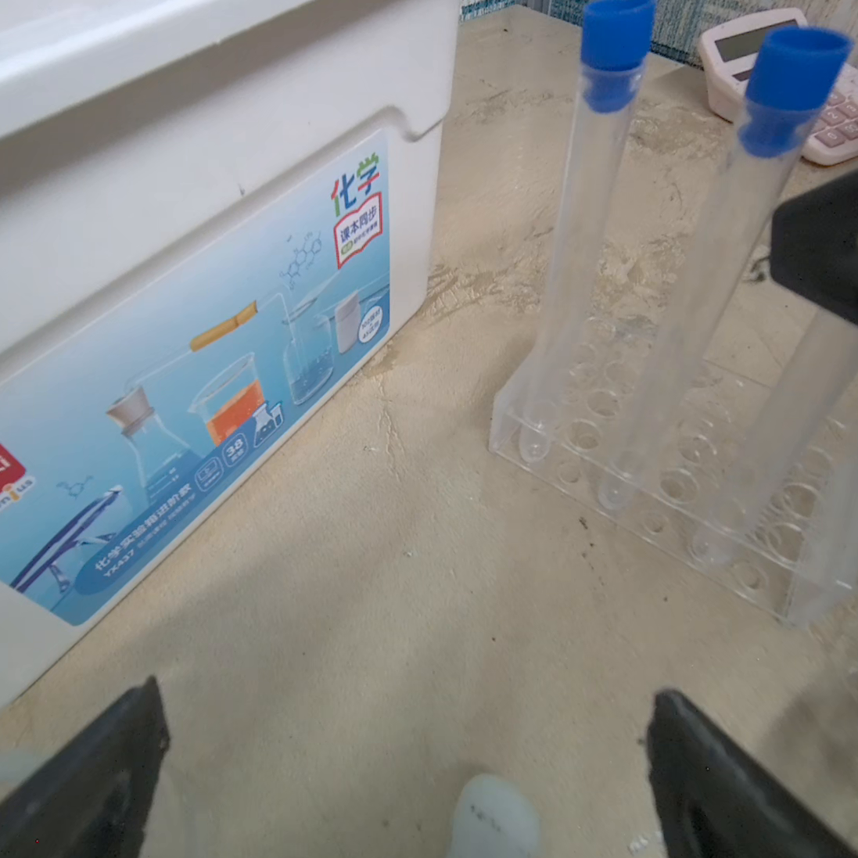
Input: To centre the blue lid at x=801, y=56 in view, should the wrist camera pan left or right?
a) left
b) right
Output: b
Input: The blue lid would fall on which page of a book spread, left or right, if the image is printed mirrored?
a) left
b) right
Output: a
